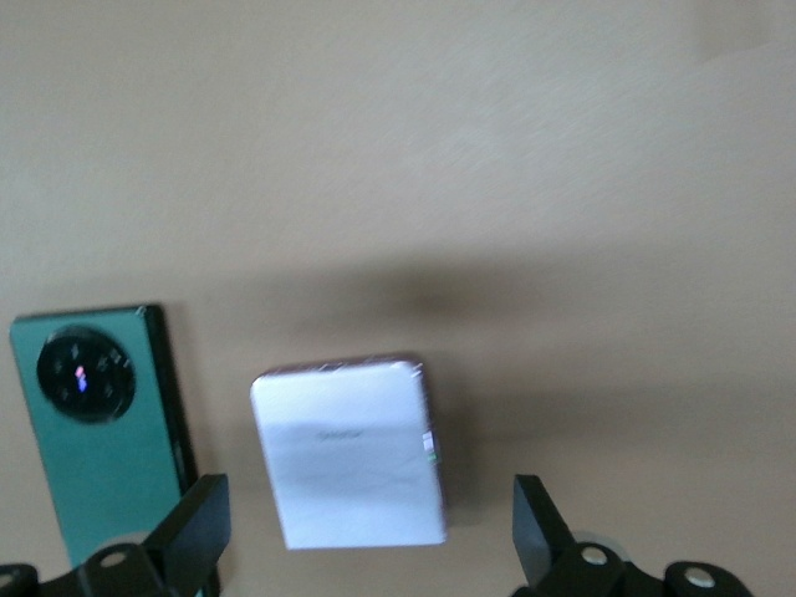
From the tips of the fingers, how far forward along the approach axis is the small squarish pale lilac-white phone at [347, 450] in centimetres? Just the number.
4.3
How much lateral travel brings the tool tip in line with the small squarish pale lilac-white phone at [347, 450] in centimetres? Just the number. Positive means left.
+1.3
